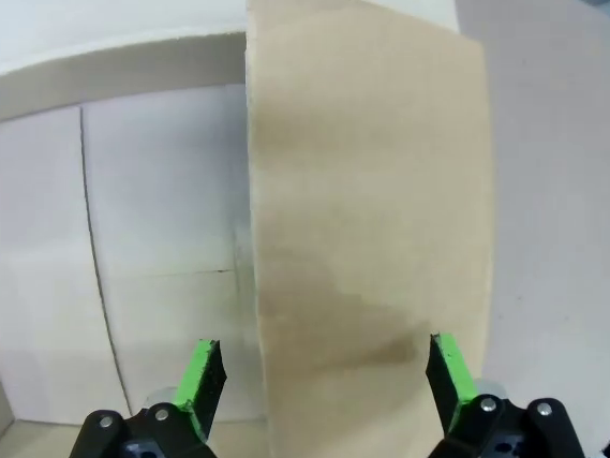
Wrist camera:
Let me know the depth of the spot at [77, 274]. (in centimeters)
Relative to the camera, the spot at [77, 274] sits at a depth of 24.5cm.

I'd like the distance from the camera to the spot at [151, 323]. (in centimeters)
The distance from the camera to the spot at [151, 323] is 25.9cm.

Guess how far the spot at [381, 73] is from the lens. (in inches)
Seen from the camera, the spot at [381, 73] lies at a depth of 5.1in.

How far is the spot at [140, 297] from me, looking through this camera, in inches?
Looking through the camera, the spot at [140, 297] is about 10.1in away.

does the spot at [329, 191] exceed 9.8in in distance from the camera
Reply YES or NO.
NO

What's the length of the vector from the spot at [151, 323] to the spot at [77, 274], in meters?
Straight-line distance, the spot at [151, 323] to the spot at [77, 274]: 0.065m.

